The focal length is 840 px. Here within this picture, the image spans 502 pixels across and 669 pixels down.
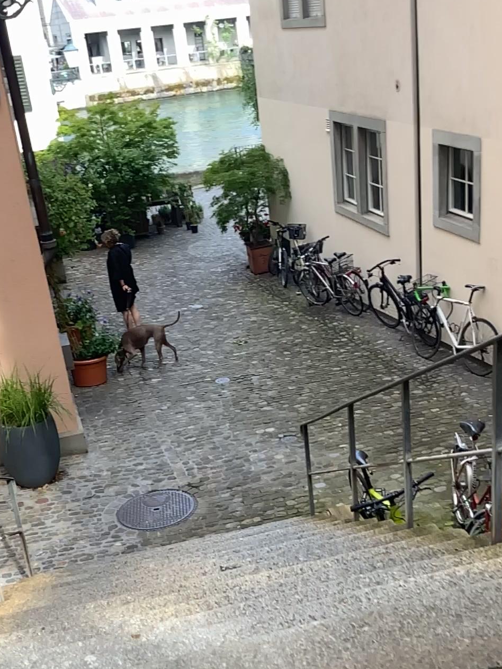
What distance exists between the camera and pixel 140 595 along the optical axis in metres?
3.66

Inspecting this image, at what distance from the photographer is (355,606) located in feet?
7.60

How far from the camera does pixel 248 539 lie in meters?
4.42

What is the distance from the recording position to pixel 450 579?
2535mm

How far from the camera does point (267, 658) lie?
2058 mm

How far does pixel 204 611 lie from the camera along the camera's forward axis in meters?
2.93

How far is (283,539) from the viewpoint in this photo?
13.9 feet
